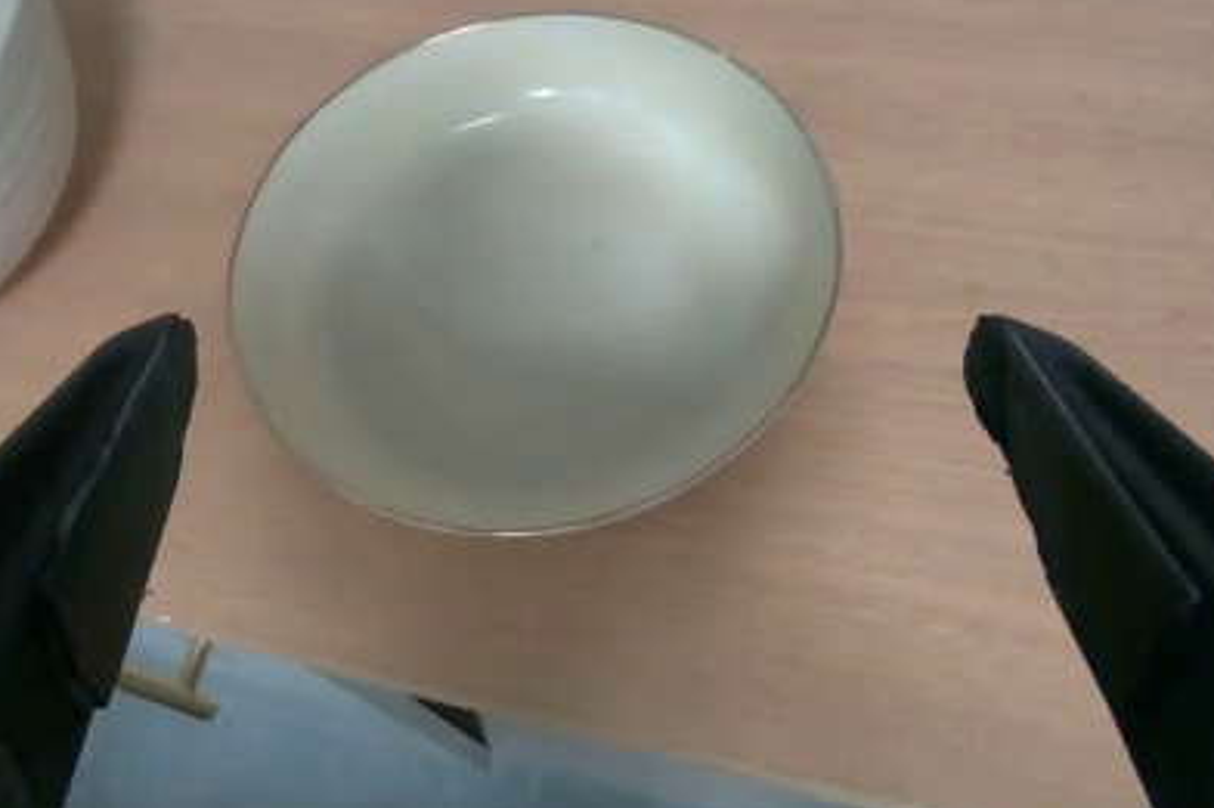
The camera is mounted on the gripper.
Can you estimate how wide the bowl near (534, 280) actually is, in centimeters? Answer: Approx. 16.1 cm
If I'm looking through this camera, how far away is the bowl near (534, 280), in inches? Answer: Approx. 11.3 in
